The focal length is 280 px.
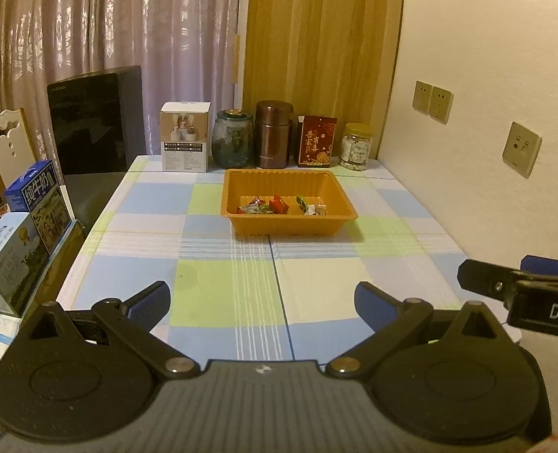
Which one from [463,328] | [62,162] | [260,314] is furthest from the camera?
[62,162]

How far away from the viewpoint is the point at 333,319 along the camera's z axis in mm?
426

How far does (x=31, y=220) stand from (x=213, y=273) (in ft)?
2.31

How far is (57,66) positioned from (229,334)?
6.180 ft

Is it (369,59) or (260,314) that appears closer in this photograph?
(260,314)

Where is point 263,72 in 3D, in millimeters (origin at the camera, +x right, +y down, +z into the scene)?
(-42, -462, 760)

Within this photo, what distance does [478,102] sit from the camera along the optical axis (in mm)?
495

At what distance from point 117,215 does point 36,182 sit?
0.47 m

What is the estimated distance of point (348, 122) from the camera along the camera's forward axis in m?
0.90

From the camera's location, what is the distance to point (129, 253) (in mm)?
486

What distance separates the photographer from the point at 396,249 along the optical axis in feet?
1.91

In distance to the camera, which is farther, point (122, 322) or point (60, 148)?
point (60, 148)

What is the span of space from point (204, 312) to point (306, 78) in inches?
28.81

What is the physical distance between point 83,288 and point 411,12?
1131mm

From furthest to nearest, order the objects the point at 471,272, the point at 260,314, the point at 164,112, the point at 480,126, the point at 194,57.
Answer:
the point at 194,57
the point at 164,112
the point at 480,126
the point at 260,314
the point at 471,272

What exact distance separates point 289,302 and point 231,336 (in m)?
0.11

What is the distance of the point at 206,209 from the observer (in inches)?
25.16

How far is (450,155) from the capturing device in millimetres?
627

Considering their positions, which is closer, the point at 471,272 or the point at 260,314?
the point at 471,272

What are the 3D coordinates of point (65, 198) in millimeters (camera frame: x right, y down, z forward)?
(-913, -113, 958)

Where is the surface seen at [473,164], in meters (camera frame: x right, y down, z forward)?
(0.468, -0.142, 0.550)

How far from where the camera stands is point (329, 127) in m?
0.81

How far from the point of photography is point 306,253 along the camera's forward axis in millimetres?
554
